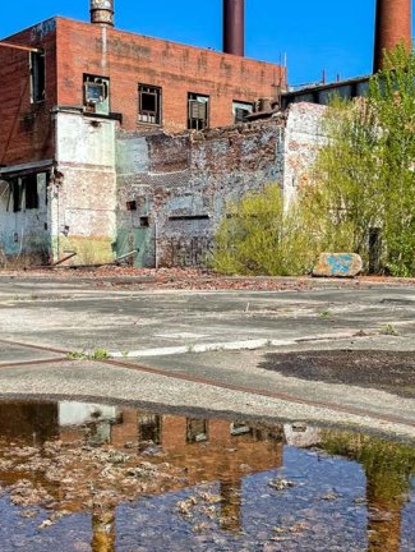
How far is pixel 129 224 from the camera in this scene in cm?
2971

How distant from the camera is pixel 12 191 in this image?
3091 cm

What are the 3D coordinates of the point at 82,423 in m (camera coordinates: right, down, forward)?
(-0.59, 0.70, 3.71)

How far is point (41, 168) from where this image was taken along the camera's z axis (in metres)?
29.0

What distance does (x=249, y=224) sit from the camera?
23560mm

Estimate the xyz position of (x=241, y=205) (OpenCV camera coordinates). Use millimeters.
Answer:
(1075, -2166, 23999)

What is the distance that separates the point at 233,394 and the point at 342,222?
65.2 ft

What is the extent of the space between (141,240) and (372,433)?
26.0 m

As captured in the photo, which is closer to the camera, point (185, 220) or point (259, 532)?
point (259, 532)

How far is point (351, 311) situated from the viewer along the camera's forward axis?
10.7 m

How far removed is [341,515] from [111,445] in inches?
48.0

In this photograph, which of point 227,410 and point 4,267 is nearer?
point 227,410

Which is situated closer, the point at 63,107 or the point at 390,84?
the point at 390,84

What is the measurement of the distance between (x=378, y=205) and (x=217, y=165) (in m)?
5.74

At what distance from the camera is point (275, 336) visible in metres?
7.18

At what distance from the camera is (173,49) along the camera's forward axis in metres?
33.5

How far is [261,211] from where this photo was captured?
76.1 feet

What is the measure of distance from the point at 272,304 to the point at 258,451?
855 cm

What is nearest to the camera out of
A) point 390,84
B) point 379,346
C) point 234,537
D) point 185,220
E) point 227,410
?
point 234,537

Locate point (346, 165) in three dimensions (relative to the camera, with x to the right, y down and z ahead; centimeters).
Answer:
(427, -338, 2375)

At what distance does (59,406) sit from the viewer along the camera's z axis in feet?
13.4

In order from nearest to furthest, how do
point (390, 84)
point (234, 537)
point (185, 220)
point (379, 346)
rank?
point (234, 537) < point (379, 346) < point (390, 84) < point (185, 220)

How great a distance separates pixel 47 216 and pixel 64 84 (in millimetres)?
4996
